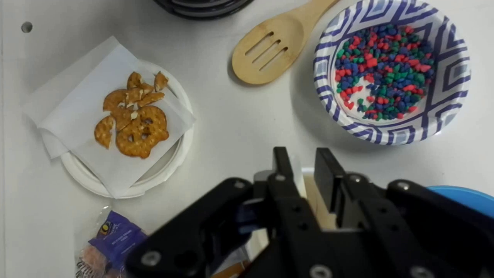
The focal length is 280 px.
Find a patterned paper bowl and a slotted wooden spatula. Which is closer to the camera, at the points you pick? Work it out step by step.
Patterned paper bowl: at (371, 12), depth ≈ 29.1 cm
Slotted wooden spatula: at (268, 49), depth ≈ 32.3 cm
Depths: 29.1 < 32.3
Answer: patterned paper bowl
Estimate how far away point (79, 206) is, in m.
0.323
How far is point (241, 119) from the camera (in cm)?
31.9
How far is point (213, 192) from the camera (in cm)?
11.7
